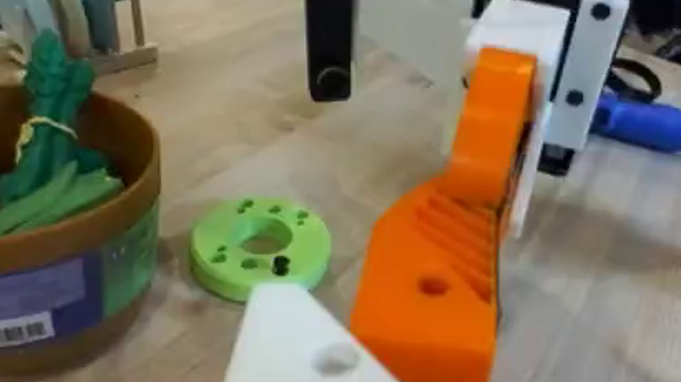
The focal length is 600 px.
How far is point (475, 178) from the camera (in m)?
0.195
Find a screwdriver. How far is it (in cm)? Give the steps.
Position in the image: (641, 122)
Edge pixels: (654, 147), (664, 106)
Span in the image = sqrt((664 - 654)**2 + (147 - 106)**2) = 42 px
True span ~ 4.3 cm
Distance = focal length * true span / span in the image = 600 * 4.3 / 42 = 61.4 cm
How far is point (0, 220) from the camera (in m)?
0.266
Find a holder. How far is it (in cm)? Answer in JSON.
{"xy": [299, 376], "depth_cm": 10.9}
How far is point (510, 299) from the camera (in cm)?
41.3
